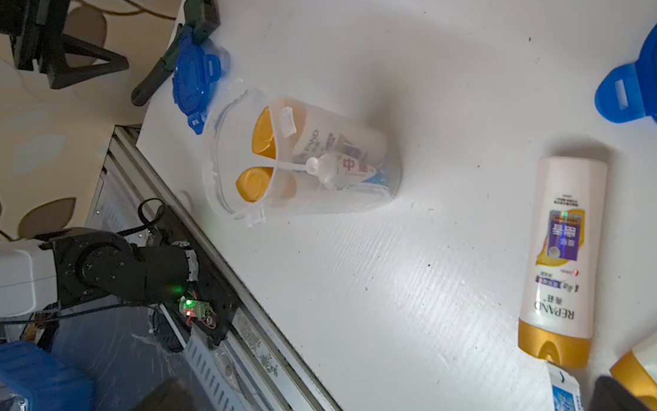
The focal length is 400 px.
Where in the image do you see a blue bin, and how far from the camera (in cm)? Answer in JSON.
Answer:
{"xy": [50, 400], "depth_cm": 65.5}

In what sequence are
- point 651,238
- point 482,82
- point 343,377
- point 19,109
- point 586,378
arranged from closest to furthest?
1. point 651,238
2. point 586,378
3. point 482,82
4. point 343,377
5. point 19,109

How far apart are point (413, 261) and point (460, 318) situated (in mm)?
54

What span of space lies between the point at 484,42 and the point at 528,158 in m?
0.090

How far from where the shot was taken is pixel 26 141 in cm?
65.0

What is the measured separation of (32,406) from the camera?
63.1 cm

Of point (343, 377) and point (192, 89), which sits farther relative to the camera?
point (192, 89)

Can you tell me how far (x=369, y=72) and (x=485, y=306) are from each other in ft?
0.685

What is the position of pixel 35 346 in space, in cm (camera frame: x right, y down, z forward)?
(-51.1, 22.8, 80.8)

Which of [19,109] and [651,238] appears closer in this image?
[651,238]

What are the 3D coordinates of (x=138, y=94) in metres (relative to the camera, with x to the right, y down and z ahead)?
(-0.282, -0.162, 0.642)

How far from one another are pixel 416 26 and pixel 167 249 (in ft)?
1.199

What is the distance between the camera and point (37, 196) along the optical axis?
70.3 cm

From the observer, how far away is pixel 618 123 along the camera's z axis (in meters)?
0.219

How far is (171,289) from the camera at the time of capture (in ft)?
1.624

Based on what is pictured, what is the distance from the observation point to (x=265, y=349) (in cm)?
43.4

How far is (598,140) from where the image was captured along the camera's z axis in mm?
231

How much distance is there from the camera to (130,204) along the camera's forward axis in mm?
644
